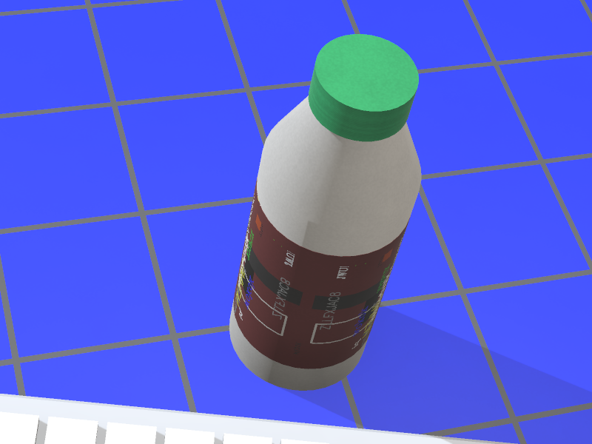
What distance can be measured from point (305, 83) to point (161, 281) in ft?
0.390

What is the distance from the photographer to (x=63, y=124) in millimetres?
542

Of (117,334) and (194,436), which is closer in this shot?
(194,436)

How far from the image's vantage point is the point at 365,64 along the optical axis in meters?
0.394

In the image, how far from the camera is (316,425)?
46.3 cm

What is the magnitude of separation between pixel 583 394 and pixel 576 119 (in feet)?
0.447

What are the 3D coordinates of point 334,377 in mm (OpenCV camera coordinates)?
(13, 54, 483)

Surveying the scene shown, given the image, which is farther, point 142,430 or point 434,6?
point 434,6

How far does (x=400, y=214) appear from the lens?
0.416 m

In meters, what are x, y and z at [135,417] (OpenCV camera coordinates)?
(-0.053, 0.064, 0.453)

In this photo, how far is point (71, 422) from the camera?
1.462ft

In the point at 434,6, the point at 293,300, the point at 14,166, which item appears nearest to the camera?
the point at 293,300

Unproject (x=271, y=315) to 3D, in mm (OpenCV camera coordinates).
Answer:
(-8, 31, 455)

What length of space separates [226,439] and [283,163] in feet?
0.324

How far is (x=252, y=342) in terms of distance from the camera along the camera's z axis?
474mm

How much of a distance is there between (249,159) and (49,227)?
0.085 m

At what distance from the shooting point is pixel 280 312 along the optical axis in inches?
17.74

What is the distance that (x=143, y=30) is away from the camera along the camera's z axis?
579mm

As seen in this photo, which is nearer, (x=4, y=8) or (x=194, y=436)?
(x=194, y=436)

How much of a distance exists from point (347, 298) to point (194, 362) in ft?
0.240

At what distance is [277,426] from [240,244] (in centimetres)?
8.6

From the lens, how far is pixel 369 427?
480 millimetres

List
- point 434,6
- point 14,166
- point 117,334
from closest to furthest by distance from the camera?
point 117,334 < point 14,166 < point 434,6
